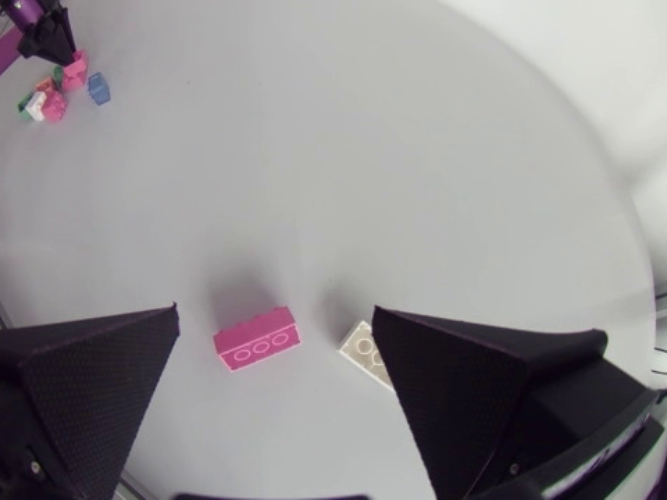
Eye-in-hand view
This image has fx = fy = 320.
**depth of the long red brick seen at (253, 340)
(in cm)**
Approximately 22 cm.

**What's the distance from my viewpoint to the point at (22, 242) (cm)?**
It's 23 cm away.

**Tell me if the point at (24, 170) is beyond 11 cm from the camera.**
Yes

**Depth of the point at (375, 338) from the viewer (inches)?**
Somewhere near 5 in.

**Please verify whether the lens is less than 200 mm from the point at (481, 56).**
No

